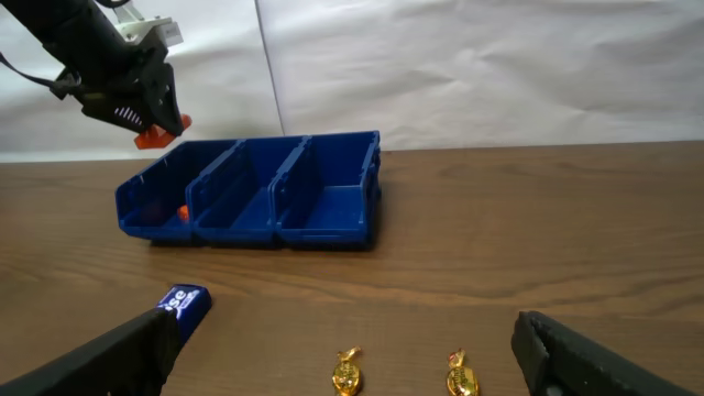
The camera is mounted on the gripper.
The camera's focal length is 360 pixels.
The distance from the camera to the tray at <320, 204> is 48.3 centimetres.
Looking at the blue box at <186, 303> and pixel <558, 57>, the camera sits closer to the blue box at <186, 303>.
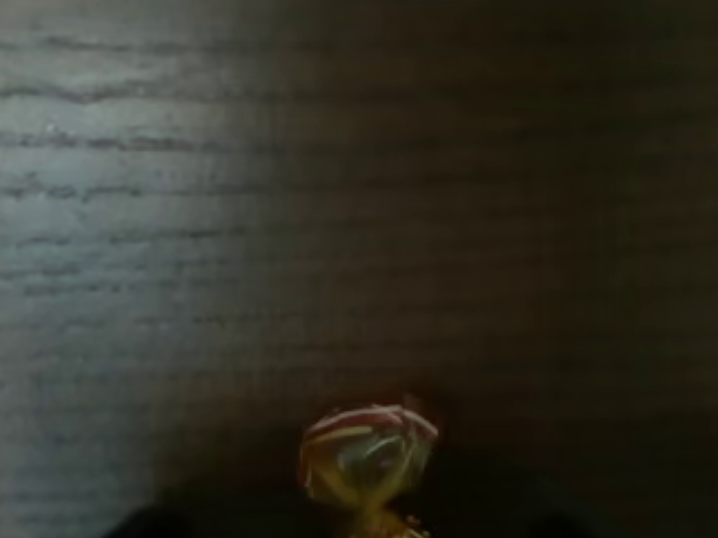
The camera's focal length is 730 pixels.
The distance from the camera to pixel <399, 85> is 9.0 centimetres.
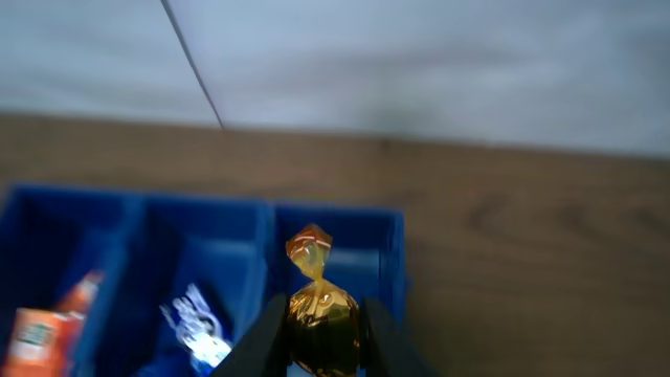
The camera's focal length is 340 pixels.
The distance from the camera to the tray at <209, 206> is 25.8 centimetres.
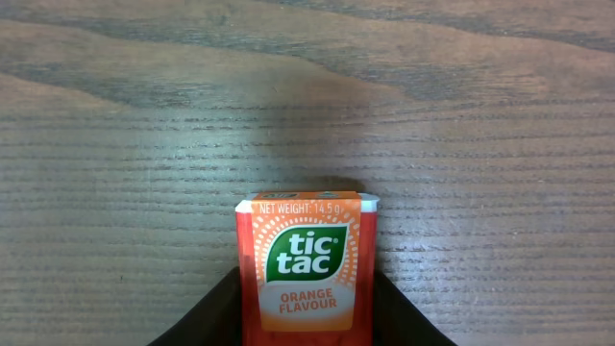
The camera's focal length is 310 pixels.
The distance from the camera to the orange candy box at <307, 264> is 7.9 centimetres.
